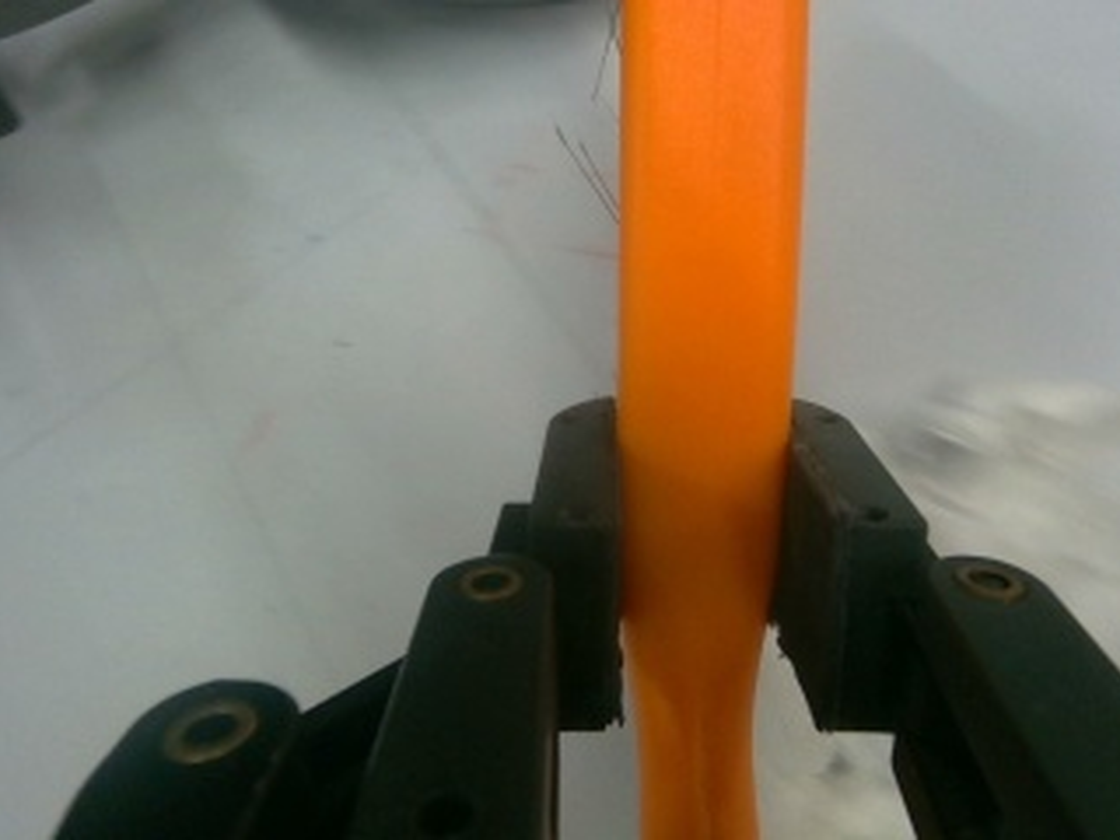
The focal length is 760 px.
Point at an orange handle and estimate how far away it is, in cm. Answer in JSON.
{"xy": [715, 50], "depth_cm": 8.1}
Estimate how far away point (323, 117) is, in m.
0.228
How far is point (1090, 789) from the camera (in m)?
0.048
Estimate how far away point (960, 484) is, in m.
0.161
